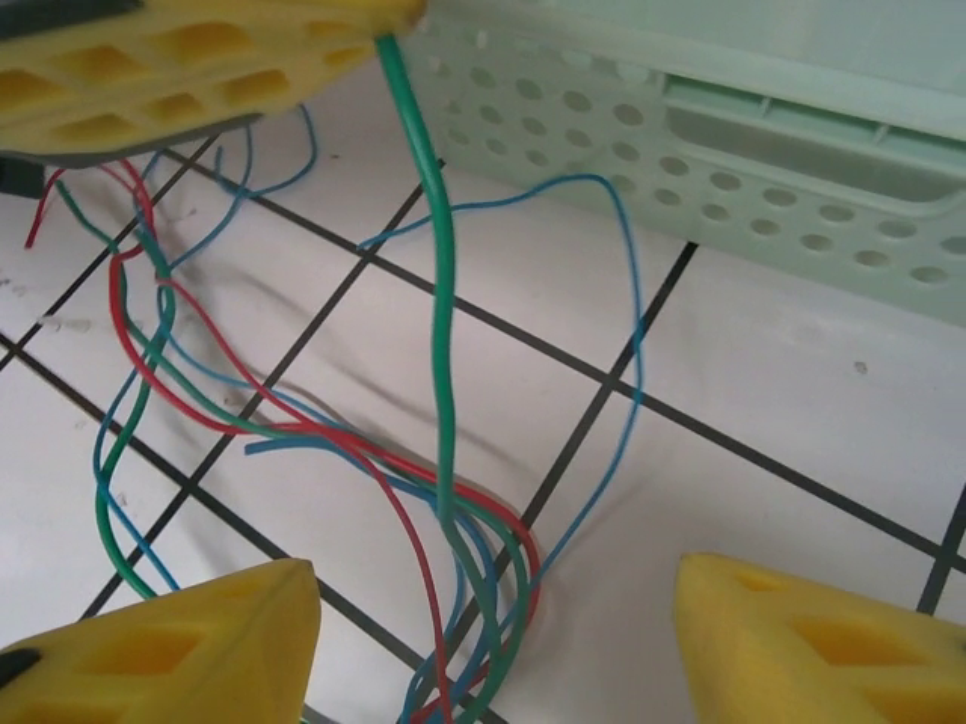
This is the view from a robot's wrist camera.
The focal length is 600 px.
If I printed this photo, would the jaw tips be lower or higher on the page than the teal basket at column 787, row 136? Lower.
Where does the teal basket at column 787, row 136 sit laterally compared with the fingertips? Right 7.0 cm.
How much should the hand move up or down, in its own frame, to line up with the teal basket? Up 5.9 cm.
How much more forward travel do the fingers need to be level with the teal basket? Around 8.2 cm.
